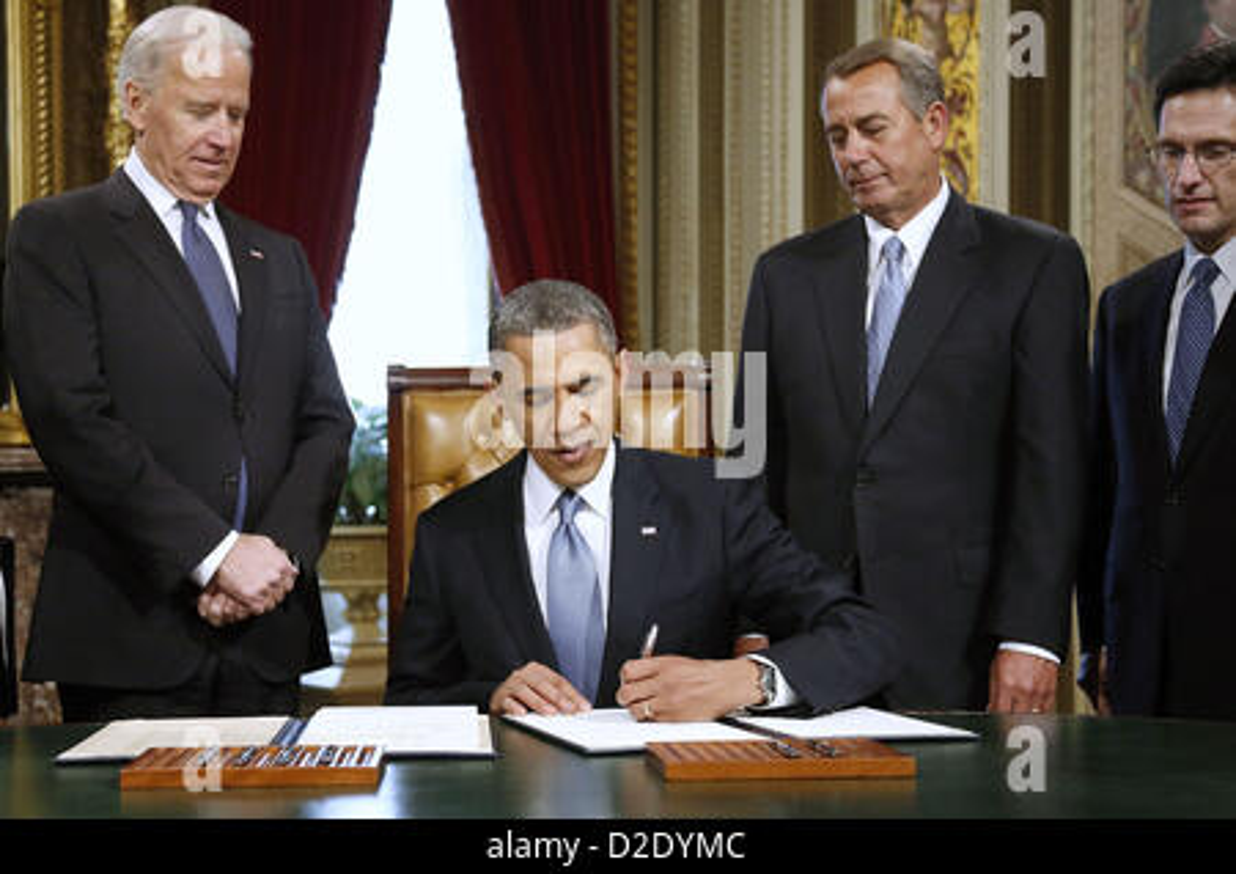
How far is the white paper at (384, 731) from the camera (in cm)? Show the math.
Edge pixels: (300, 735), (491, 733)
Actual size across the view ≈ 23.4 cm
Apparent size = √((491 - 300)² + (735 - 733)²) = 191 px
Focal length ≈ 1510 px
Depth = focal length · actual size / apparent size = 1510 · 23.4 / 191 = 185.0 cm
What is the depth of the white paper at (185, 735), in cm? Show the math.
Edge pixels: (63, 751), (283, 726)
Actual size across the view ≈ 26.8 cm
Apparent size = √((283 - 63)² + (751 - 726)²) = 221 px
Depth = focal length · actual size / apparent size = 1510 · 26.8 / 221 = 183.1 cm
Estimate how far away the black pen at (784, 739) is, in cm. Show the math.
Edge pixels: (719, 722), (836, 754)
Actual size across the view ≈ 13.8 cm
Apparent size = √((836 - 719)² + (754 - 722)²) = 121 px
Depth = focal length · actual size / apparent size = 1510 · 13.8 / 121 = 172.2 cm
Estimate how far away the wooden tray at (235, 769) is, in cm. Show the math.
Edge pixels: (120, 771), (384, 764)
Actual size across the view ≈ 27.1 cm
Apparent size = √((384 - 120)² + (771 - 764)²) = 264 px
Depth = focal length · actual size / apparent size = 1510 · 27.1 / 264 = 155.0 cm
